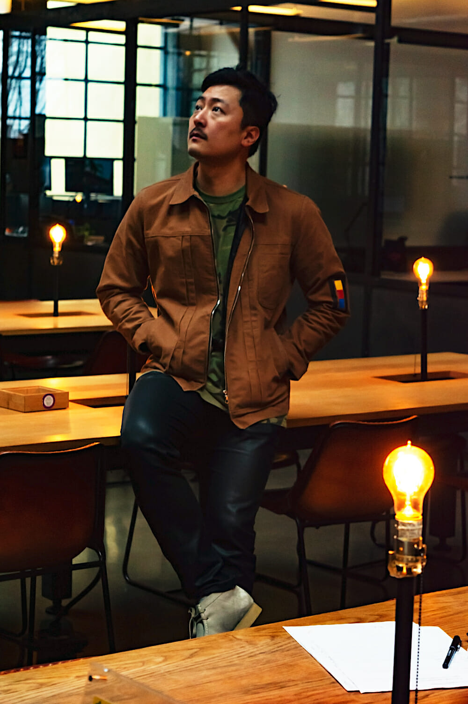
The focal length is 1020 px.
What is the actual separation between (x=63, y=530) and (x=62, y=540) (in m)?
0.03

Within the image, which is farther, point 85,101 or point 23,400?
point 85,101

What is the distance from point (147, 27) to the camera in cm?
808

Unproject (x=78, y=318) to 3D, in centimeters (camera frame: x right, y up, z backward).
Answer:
(-84, 18, -553)

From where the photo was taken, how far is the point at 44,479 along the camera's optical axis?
2598 millimetres

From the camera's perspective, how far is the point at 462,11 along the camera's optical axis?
582 centimetres

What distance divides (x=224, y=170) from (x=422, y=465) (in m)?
2.06

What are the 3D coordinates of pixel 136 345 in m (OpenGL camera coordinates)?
(-0.28, 0.02, -2.94)

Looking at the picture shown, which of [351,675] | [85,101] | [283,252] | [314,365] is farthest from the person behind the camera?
[85,101]

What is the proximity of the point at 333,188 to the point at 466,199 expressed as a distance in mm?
1085

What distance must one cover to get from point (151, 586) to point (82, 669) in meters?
2.54

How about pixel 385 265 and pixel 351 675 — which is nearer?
pixel 351 675

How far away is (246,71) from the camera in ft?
9.84

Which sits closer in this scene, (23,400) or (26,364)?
(23,400)

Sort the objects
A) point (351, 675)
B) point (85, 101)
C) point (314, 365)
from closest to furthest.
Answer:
point (351, 675) → point (314, 365) → point (85, 101)

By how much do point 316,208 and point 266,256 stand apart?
0.79 feet

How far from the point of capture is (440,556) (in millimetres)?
4312

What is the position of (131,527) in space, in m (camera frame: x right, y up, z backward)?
(-0.39, -0.67, -3.87)

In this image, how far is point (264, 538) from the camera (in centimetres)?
459

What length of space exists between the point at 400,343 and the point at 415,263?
2.52 m

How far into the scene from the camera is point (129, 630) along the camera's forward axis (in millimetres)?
3465

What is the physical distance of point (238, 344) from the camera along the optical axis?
112 inches

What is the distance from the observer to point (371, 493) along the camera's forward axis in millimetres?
3223
